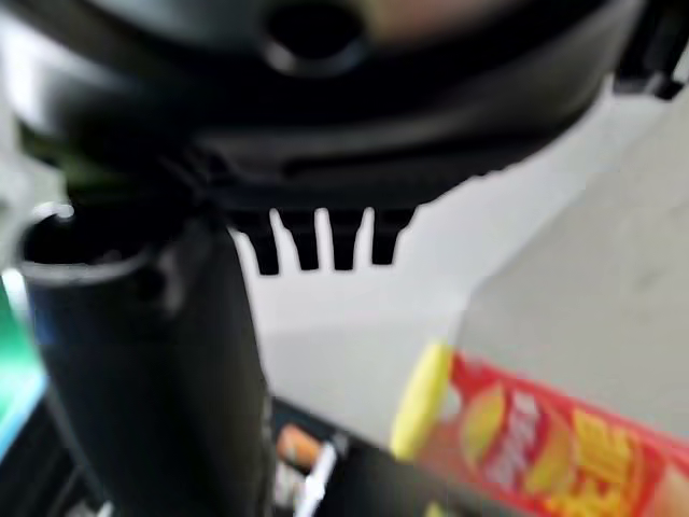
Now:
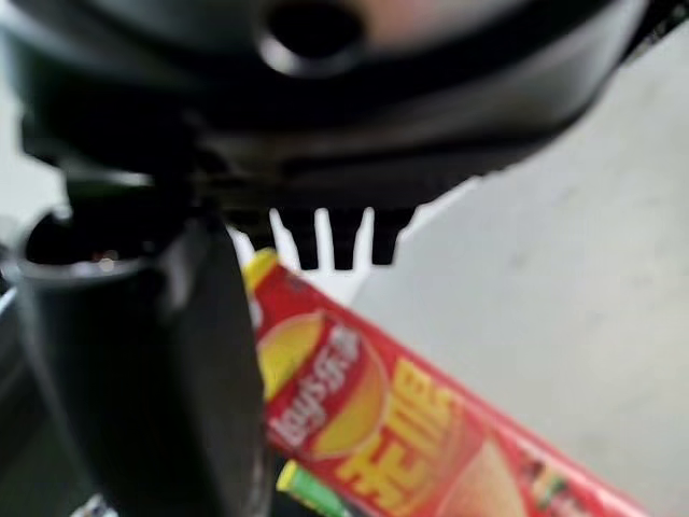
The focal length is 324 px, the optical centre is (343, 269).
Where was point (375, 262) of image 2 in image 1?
on the gripper
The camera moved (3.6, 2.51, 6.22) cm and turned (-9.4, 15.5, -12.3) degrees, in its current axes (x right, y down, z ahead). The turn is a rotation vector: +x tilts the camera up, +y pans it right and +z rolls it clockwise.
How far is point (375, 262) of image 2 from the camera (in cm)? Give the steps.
In image 1: it moves with the camera, so can't triangulate
Depth ≈ 13.8 cm
